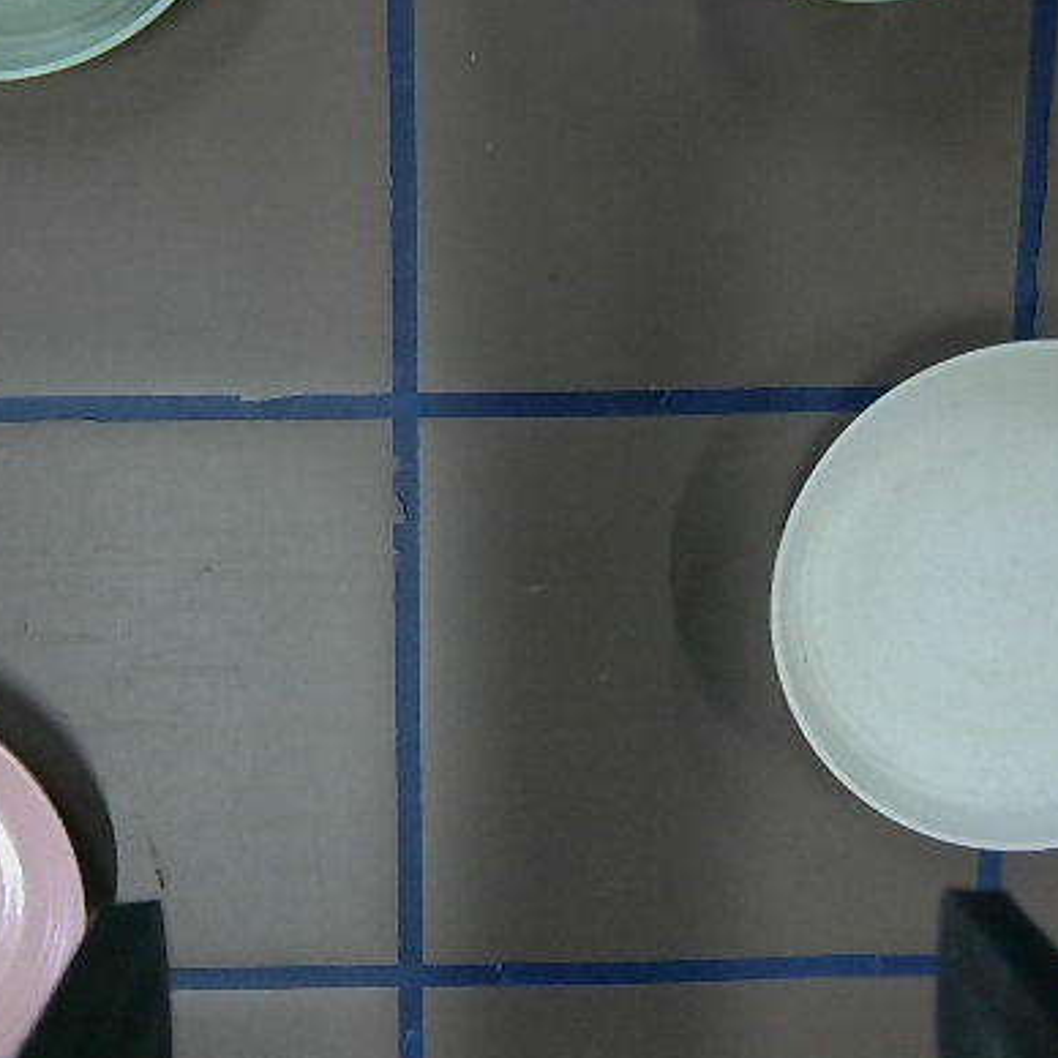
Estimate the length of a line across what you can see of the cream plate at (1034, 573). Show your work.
True span ~ 20.1 cm
Edge pixels: (1032, 342), (1032, 846)
Span in pixels = 846 - 342 = 504 px
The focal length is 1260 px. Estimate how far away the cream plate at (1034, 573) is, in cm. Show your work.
Distance from the camera = focal length * true span / span in pixels = 1260 * 20.1 / 504 = 50.2 cm
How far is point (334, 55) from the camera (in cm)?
47.8
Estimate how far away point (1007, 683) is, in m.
0.510
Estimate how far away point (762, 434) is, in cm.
50.1
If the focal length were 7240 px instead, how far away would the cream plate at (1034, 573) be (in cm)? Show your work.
Distance from the camera = focal length * true span / span in pixels = 7240 * 20.1 / 504 = 288.7 cm
